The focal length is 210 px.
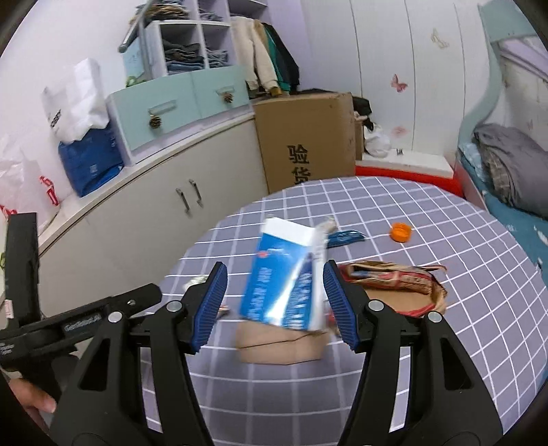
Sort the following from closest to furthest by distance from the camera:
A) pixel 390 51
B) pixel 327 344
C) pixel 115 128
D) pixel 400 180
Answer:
pixel 327 344
pixel 400 180
pixel 115 128
pixel 390 51

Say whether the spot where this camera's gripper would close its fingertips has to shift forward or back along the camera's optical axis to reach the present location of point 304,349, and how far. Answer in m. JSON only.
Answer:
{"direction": "forward", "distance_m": 0.031}

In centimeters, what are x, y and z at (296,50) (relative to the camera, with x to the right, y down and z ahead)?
(15.8, -119.3, 121.4)

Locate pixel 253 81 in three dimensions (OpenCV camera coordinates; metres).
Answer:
(-0.124, -0.745, 1.034)

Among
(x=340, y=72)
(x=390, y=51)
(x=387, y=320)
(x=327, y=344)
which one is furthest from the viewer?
(x=340, y=72)

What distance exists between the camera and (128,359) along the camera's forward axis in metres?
0.05

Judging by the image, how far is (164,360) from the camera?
4.6cm

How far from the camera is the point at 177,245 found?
0.76 metres

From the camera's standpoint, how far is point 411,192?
334mm

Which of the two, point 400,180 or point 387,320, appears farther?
point 400,180

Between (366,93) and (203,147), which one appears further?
(366,93)

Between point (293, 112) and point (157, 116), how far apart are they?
59.2cm

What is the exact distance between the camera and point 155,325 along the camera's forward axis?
60 mm

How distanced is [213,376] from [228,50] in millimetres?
1357

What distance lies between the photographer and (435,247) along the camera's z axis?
8.76 inches

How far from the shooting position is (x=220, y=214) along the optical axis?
0.95 metres

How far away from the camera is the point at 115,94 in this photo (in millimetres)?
491

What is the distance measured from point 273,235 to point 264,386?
156mm

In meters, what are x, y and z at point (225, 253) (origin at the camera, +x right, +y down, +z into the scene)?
(-0.069, 0.057, 0.290)

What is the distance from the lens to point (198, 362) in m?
0.16

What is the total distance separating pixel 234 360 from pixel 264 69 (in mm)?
1265

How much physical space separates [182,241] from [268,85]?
3.071 ft

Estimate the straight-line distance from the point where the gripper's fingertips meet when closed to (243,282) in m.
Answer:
0.13

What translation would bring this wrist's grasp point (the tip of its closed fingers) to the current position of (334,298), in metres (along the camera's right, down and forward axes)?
(0.027, 0.004, -0.037)

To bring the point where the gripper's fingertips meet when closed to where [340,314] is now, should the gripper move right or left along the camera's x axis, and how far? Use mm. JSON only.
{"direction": "right", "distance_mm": 27}

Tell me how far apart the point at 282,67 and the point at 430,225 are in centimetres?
120.4

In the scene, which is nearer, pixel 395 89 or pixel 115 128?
pixel 115 128
